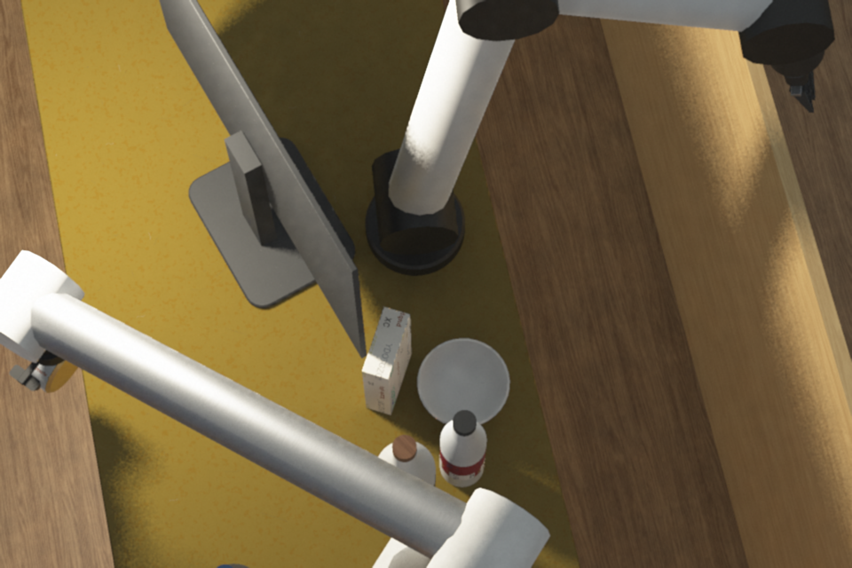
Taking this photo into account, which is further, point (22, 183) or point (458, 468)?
point (22, 183)

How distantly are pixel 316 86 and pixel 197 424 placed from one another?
83.2 centimetres

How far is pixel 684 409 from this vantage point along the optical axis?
3.344m

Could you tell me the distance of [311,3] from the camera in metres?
2.899

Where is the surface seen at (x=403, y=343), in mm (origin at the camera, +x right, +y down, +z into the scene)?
(-30, 79, 2581)

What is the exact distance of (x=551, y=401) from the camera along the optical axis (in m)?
3.349

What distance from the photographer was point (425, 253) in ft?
8.884

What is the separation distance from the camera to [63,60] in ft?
9.415

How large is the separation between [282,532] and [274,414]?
21.87 inches

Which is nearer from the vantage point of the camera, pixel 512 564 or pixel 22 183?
pixel 512 564

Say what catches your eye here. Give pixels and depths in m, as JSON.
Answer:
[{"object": "bowl", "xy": [463, 380], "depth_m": 2.706}, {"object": "monitor", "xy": [260, 185], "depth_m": 2.570}]

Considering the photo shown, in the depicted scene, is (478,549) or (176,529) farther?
(176,529)

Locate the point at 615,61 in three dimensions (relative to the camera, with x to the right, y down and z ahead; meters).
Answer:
(0.339, -0.398, 3.519)

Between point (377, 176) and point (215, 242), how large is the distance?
0.269m

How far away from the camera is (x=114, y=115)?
2.841 meters

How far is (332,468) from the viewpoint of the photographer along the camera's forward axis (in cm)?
207.0

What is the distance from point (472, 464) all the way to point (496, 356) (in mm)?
187

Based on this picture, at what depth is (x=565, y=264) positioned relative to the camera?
3429 mm
